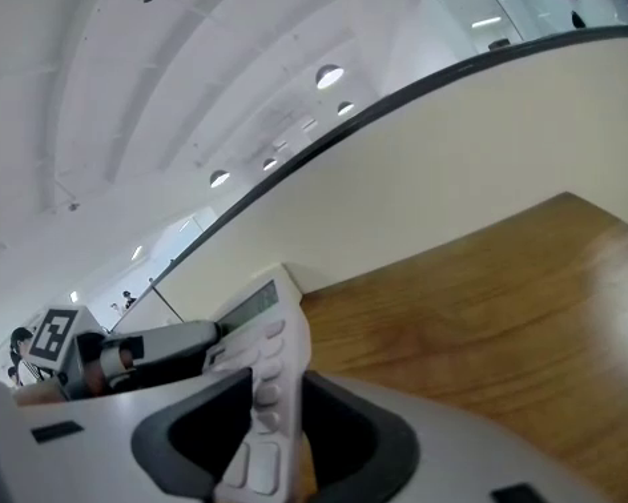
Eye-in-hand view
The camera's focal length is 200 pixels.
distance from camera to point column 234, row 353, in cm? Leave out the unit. 12.6
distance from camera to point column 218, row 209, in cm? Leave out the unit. 530.8
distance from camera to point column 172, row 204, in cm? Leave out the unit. 397.1
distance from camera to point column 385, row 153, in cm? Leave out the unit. 32.6
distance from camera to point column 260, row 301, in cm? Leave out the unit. 14.4
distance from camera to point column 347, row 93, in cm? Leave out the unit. 414.4
